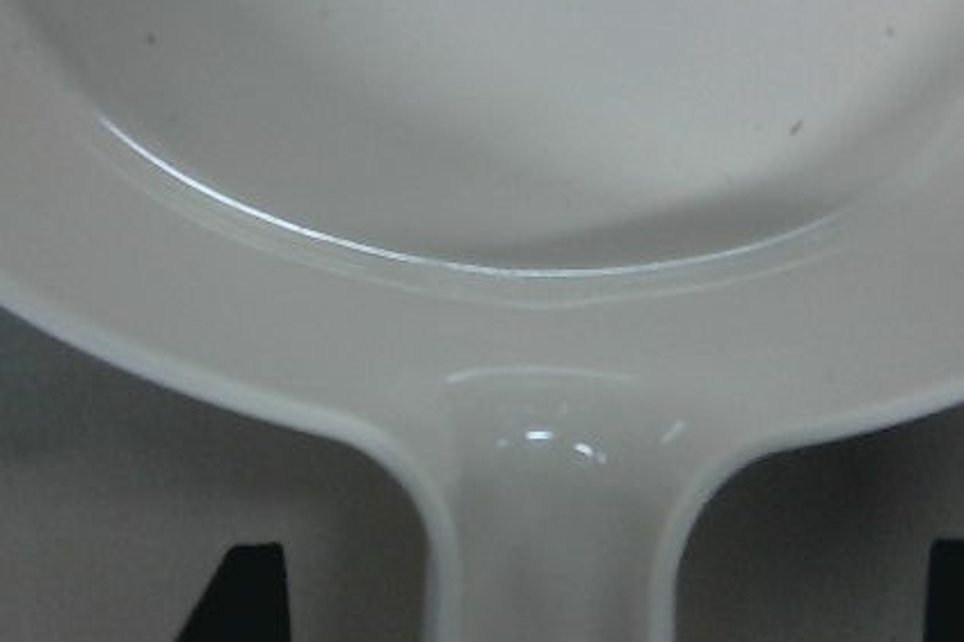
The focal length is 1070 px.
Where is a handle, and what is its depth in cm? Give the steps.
Position in the image: (565, 515)
Edge pixels: (430, 613), (672, 618)
Span in the image = √((672 − 430)² + (618 − 613)²) = 242 px
Actual span ≈ 3.5 cm
Distance = focal length × actual span / span in the image = 1070 × 3.5 / 242 = 15.5 cm
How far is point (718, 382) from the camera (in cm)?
16.4
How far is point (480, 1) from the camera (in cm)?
18.4
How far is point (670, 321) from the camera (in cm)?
18.2
